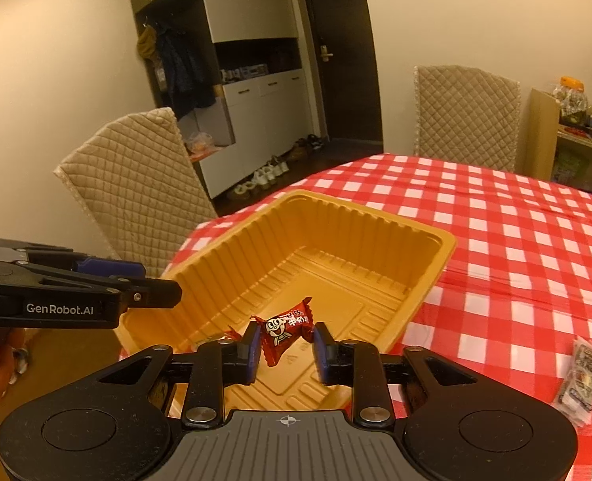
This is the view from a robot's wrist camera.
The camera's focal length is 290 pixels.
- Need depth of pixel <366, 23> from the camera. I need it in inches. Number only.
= 90.7
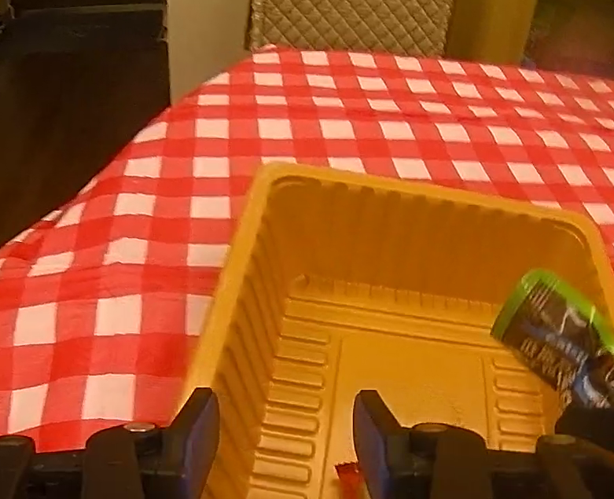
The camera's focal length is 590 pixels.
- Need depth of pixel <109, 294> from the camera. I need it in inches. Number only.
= 13.5
